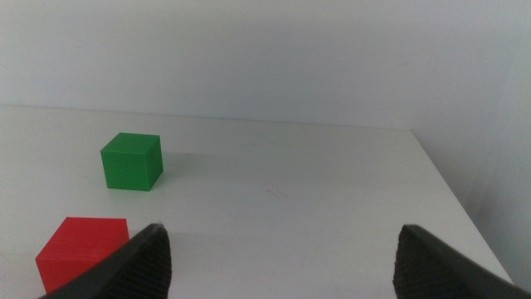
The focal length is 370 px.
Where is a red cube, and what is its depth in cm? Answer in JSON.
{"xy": [79, 254], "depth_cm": 27.0}
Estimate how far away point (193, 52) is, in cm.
60.6
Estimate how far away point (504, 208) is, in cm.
58.8
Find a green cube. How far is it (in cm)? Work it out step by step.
Location: (131, 162)
Opposite edges: (102, 161), (162, 161)
Size in pixels = 162 - 102 = 60 px
Actual size ~ 7.0 cm
Distance from the camera = focal length * actual size / size in pixels = 370 * 7.0 / 60 = 43.2 cm
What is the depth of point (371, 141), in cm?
59.6
